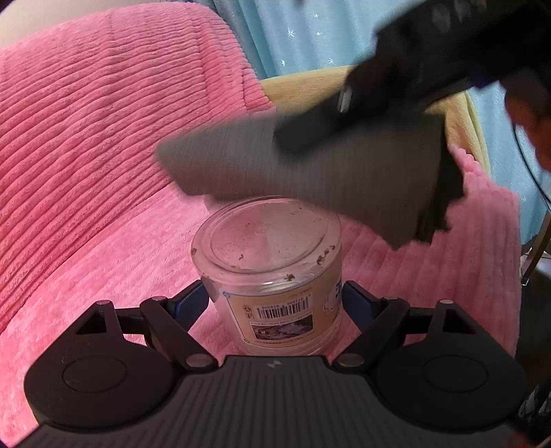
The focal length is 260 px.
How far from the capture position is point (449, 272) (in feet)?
0.58

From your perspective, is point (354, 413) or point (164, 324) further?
point (164, 324)

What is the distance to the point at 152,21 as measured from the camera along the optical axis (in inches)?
14.89

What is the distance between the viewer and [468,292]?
0.16 metres

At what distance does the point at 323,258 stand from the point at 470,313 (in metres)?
0.14

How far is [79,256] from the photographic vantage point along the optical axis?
32.5 cm

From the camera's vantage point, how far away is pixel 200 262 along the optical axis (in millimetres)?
115

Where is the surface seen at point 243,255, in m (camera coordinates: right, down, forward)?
(-0.014, 0.013, 0.114)

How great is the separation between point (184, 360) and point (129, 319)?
43 mm

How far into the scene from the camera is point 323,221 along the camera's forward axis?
0.410ft

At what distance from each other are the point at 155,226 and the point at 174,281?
142mm

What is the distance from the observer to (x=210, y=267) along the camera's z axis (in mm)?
112

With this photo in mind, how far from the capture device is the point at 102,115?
0.34m

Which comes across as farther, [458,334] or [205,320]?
[205,320]

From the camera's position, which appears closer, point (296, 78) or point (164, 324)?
point (164, 324)

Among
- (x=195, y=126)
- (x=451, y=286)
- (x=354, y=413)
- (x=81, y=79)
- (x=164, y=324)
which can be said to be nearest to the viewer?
(x=354, y=413)

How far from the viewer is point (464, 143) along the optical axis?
0.39 m

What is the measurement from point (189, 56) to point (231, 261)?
55.8cm

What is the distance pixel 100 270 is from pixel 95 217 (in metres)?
0.12

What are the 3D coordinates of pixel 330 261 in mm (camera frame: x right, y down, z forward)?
(23, 15, 108)

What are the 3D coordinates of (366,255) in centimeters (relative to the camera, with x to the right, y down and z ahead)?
(8.2, 2.6, 22.1)

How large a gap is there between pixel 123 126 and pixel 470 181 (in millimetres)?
557

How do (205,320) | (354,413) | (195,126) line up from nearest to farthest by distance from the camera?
(354,413)
(205,320)
(195,126)
